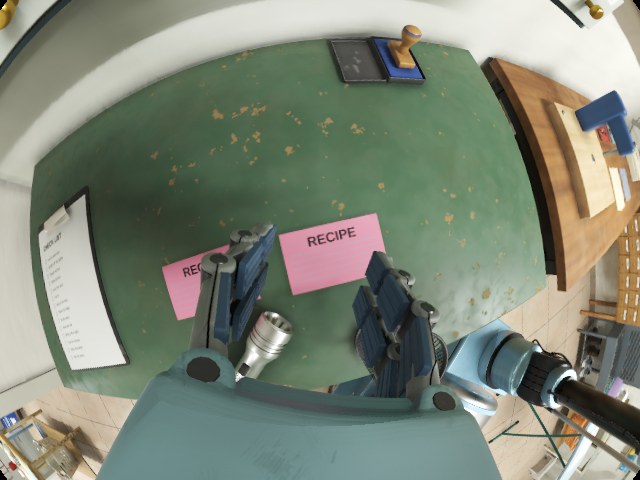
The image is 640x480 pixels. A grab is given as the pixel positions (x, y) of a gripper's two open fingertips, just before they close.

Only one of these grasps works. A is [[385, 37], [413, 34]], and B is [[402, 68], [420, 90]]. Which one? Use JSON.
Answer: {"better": "A", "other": "finger_hits_object"}

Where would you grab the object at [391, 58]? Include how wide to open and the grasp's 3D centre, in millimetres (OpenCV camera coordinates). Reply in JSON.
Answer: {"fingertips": [[398, 31], [415, 52]], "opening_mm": 53, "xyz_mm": [135, -309, 260]}

